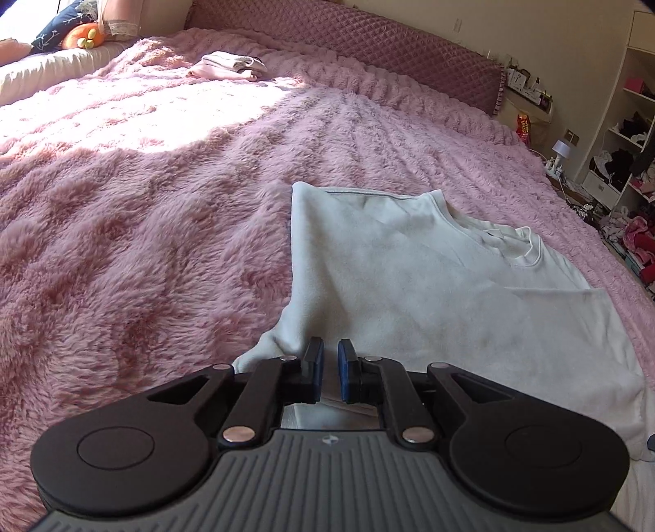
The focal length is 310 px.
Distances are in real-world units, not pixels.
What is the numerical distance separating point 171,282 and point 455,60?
199.2 cm

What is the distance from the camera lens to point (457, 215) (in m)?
0.39

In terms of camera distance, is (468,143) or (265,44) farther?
(265,44)

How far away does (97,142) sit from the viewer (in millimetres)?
293

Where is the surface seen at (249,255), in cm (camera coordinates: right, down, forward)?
(-5.6, -1.1, 21.1)

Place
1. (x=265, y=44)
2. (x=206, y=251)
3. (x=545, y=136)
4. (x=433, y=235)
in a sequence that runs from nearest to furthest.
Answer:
(x=206, y=251)
(x=433, y=235)
(x=265, y=44)
(x=545, y=136)

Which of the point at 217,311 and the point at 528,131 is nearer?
the point at 217,311

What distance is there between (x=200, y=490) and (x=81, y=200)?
0.28m

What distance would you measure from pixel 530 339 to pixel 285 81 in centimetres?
125.6

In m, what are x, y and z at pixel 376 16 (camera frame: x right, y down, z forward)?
(0.292, -1.550, 1.352)

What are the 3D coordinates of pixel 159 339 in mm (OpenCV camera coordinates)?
(-92, 37, 146)

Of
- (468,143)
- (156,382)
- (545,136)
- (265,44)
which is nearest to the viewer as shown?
(156,382)

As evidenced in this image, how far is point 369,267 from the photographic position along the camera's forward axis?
235 mm

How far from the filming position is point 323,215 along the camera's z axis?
0.27 m

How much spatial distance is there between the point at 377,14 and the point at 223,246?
214.4cm

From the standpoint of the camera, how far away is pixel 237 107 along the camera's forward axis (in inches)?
22.05

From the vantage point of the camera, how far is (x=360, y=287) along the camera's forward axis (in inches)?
8.44

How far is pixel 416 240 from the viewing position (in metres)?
0.30

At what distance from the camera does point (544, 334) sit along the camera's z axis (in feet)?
0.78

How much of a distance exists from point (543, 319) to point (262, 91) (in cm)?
86.3

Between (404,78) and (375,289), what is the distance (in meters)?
1.68

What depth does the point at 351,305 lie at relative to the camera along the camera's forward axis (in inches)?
7.85

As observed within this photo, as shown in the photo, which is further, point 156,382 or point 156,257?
point 156,257
